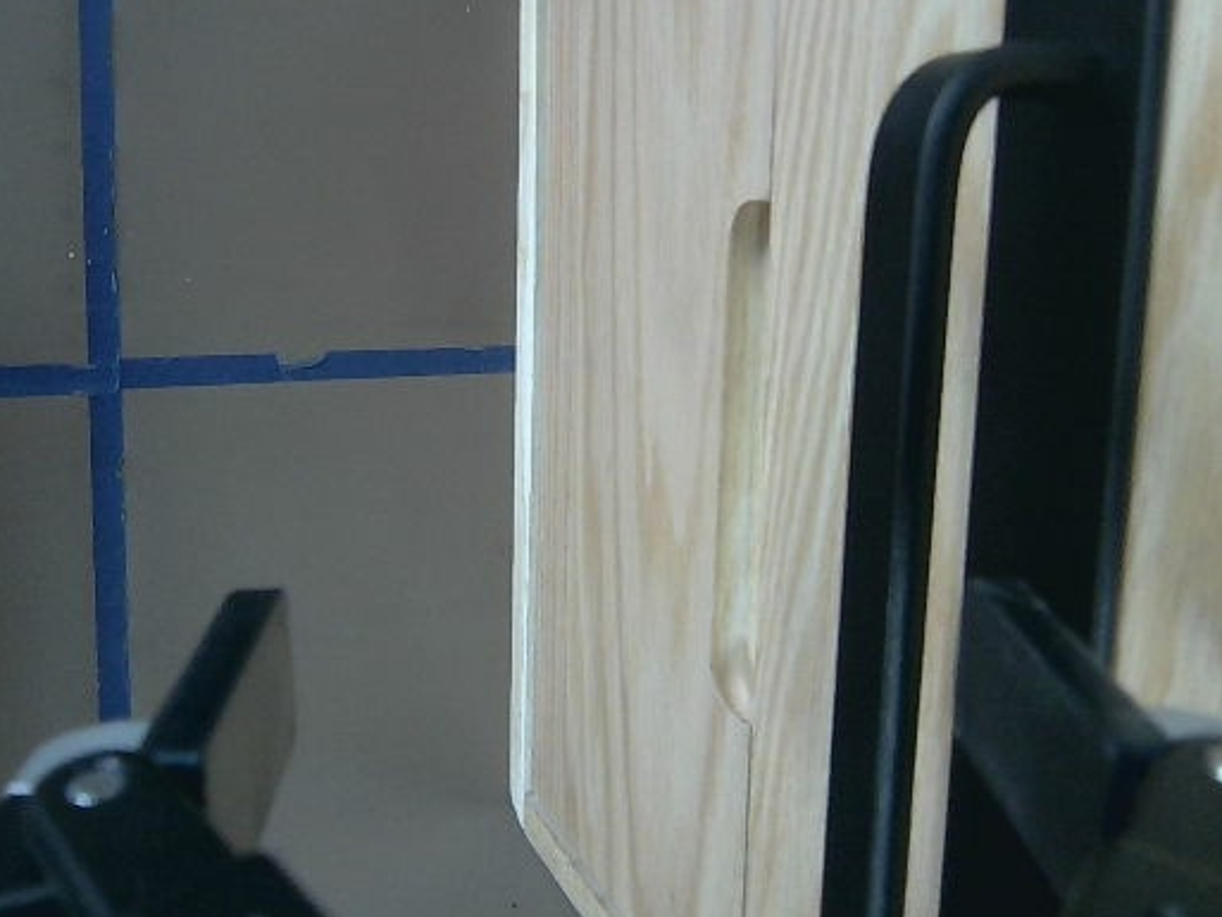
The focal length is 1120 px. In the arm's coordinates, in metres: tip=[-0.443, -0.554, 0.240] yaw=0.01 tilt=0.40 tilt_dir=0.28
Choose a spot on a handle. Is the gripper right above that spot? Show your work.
Handle: pixel (1075, 70)
Where the gripper would land: (329, 405)
Offset right in the picture ≈ 0.067 m
Offset up in the picture ≈ 0.078 m
Picture right, in the arm's axes = (cos(yaw), sin(yaw)) = (cos(0.01), sin(0.01)) = (1.000, 0.010)
Picture up, in the arm's axes = (-sin(yaw), cos(yaw)) = (-0.010, 1.000)
Move = offset right × picture right + offset up × picture up = 0.067 × (1.000, 0.010) + 0.078 × (-0.010, 1.000) = (0.066, 0.079) m
Target = tip + move = (-0.443, -0.554) + (0.066, 0.079) = (-0.377, -0.475) m
Length of the move = √(0.066² + 0.079²) = 0.103 m
Lined up (within 0.02 m)? 0.103 ≥ 0.02, so no
